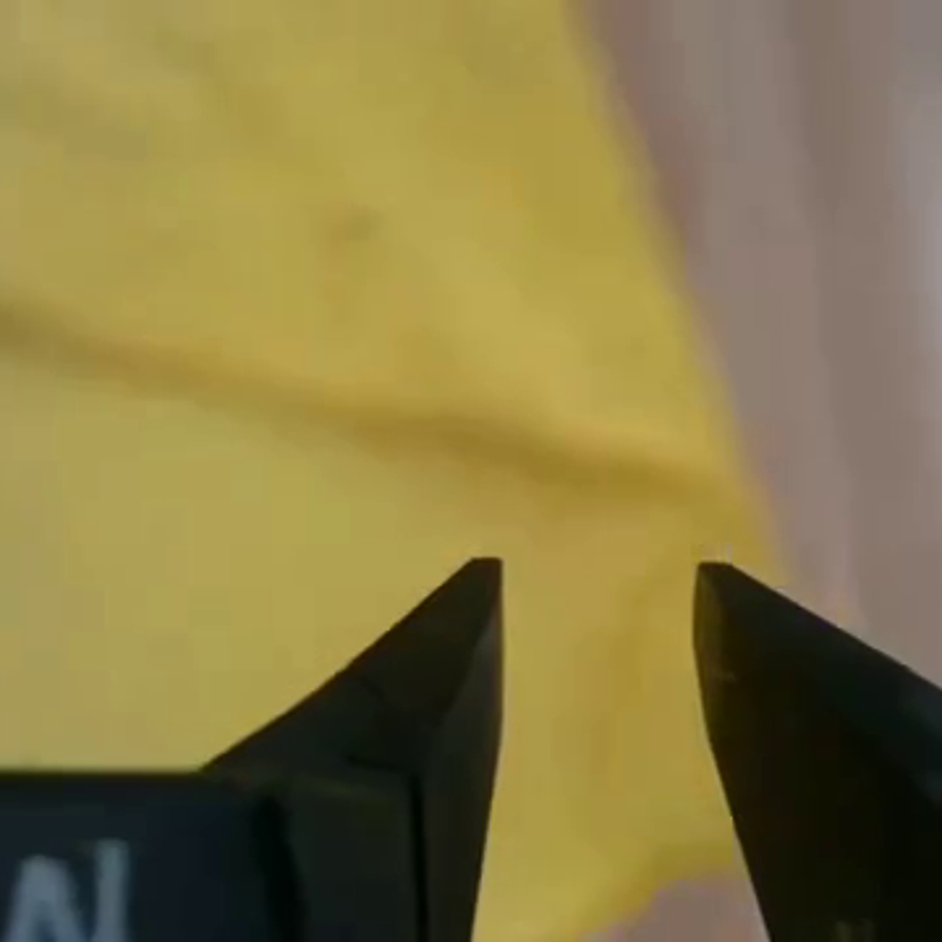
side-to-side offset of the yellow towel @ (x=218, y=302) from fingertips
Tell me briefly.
For the yellow towel: 79 millimeters left.

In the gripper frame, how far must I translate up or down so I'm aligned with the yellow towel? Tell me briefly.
That's 25 millimeters up, gripper frame.

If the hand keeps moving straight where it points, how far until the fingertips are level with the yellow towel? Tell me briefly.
The yellow towel is 94 millimeters ahead.

